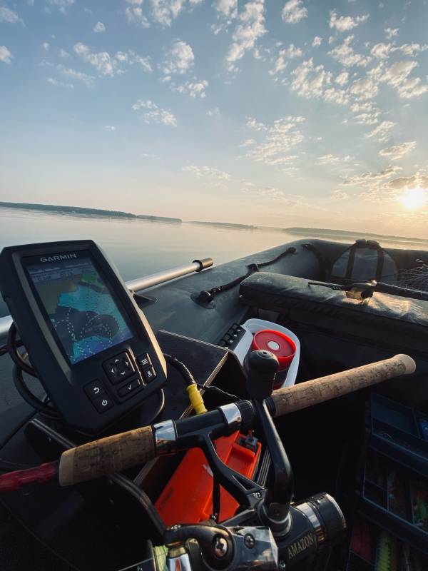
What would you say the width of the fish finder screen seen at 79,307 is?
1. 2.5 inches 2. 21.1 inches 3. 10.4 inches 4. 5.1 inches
1
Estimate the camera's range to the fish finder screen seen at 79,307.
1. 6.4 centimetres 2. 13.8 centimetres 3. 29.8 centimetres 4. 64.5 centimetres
3
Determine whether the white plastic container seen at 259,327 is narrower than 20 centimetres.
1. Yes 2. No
1
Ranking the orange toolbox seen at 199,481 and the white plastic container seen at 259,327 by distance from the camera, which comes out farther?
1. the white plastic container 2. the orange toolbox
1
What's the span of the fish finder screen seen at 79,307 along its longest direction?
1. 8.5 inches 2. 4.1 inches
2
